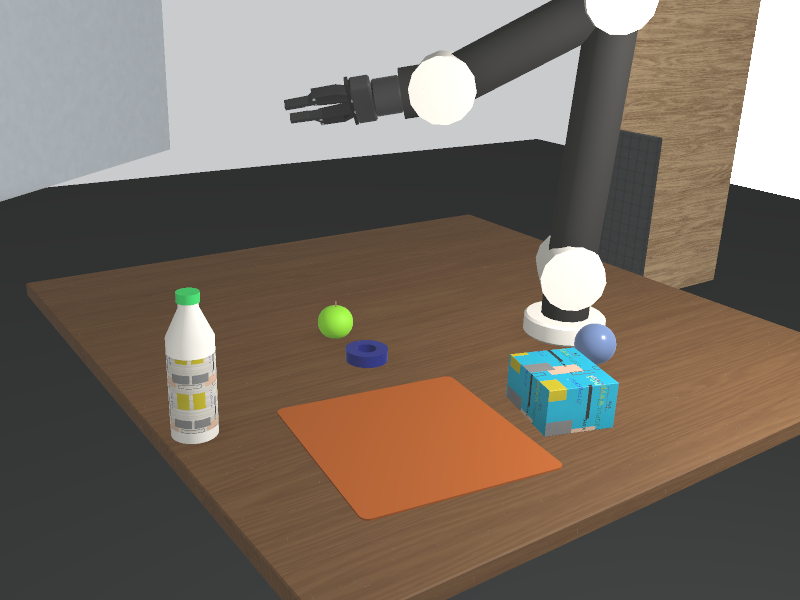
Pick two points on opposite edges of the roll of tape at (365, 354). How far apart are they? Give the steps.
Actual size ~ 6.5 cm
Opposite edges: (346, 354), (387, 354)
Apparent size = 387 - 346 = 41 px
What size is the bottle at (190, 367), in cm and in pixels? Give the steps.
Actual size ~ 20.5 cm
Opposite edges: (187, 288), (194, 443)
Apparent size = sqrt((194 - 187)**2 + (443 - 288)**2) = 155 px
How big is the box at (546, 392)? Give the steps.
Actual size ~ 16.6 cm
Opposite edges: (507, 397), (618, 385)
Apparent size = sqrt((618 - 507)**2 + (397 - 385)**2) = 112 px
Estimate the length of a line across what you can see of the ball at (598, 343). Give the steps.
Actual size ~ 6.4 cm
Opposite edges: (580, 329), (612, 354)
Apparent size = sqrt((612 - 580)**2 + (354 - 329)**2) = 41 px
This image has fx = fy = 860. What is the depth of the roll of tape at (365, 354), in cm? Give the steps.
Depth = focal length * actual size / apparent size = 860 * 6.5 / 41 = 136.3 cm
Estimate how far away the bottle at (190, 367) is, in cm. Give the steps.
Depth = focal length * actual size / apparent size = 860 * 20.5 / 155 = 113.7 cm
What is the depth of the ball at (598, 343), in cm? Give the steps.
Depth = focal length * actual size / apparent size = 860 * 6.4 / 41 = 134.2 cm
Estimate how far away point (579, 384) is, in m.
1.167
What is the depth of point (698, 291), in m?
3.733
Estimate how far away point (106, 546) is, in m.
1.944
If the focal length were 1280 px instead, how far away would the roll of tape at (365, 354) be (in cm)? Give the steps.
Depth = focal length * actual size / apparent size = 1280 * 6.5 / 41 = 202.9 cm
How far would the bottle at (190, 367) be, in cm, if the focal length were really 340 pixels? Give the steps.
Depth = focal length * actual size / apparent size = 340 * 20.5 / 155 = 45.0 cm
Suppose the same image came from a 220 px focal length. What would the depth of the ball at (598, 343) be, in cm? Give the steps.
Depth = focal length * actual size / apparent size = 220 * 6.4 / 41 = 34.3 cm
